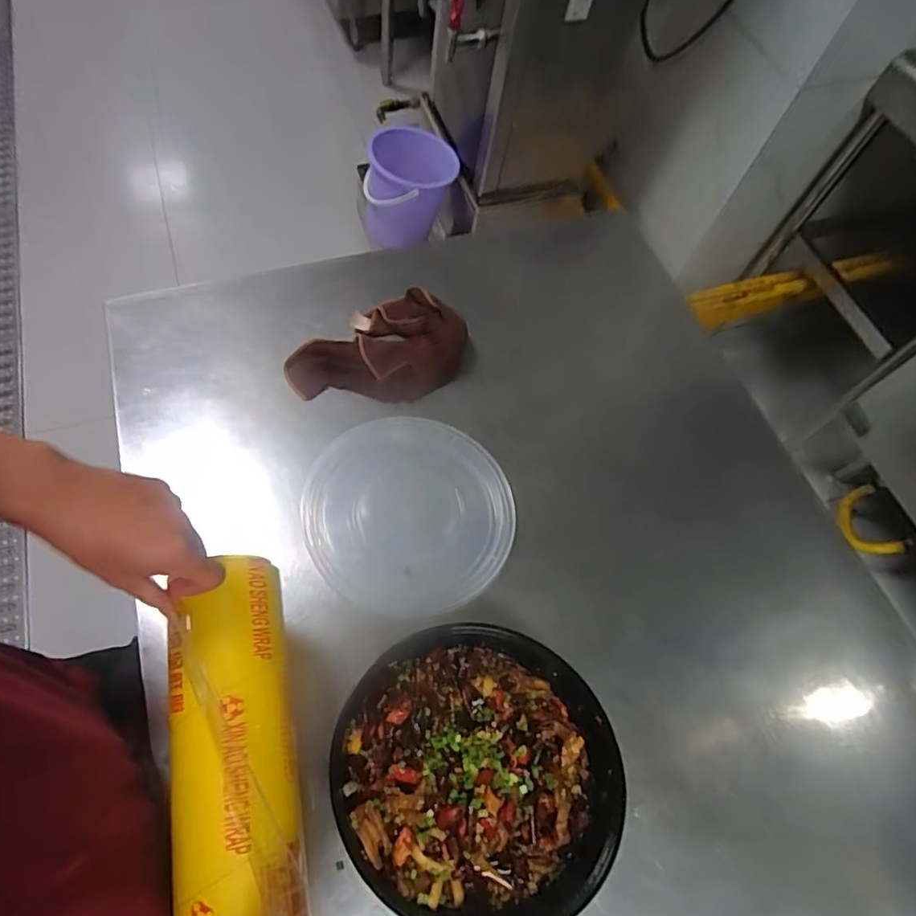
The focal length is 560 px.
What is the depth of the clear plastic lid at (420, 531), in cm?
63.5
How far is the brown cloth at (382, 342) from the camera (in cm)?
71.8
